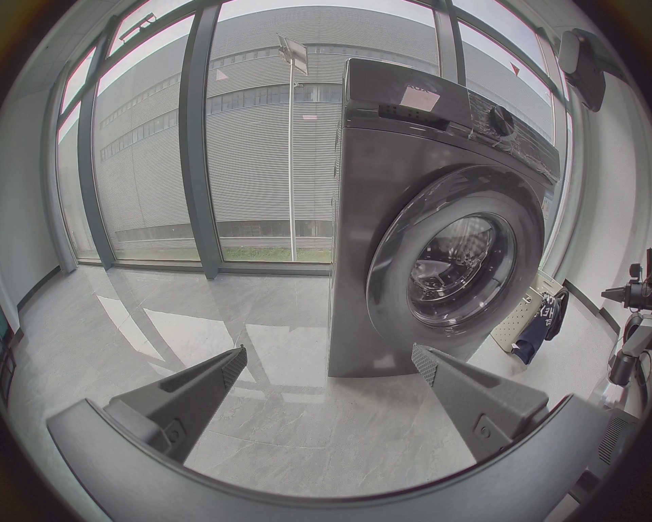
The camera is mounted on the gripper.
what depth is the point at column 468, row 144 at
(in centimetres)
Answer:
21.6 centimetres
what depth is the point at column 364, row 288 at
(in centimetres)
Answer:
36.2 centimetres
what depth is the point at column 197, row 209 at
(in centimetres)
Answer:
88.7 centimetres
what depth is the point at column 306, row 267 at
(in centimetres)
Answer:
116.4 centimetres
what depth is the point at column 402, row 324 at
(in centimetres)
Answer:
38.2 centimetres
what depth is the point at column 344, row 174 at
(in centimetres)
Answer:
26.3 centimetres
